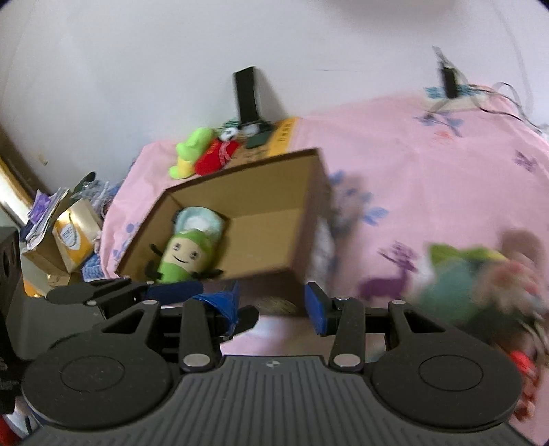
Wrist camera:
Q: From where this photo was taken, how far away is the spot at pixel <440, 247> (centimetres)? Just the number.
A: 19.5
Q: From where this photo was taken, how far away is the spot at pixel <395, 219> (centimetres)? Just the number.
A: 32.8
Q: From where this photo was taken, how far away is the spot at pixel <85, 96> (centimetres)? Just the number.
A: 73.5
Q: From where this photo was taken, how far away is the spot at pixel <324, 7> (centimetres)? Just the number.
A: 43.2
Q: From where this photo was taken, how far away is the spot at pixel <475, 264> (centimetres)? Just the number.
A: 15.0
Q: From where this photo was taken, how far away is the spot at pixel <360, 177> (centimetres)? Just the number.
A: 41.8
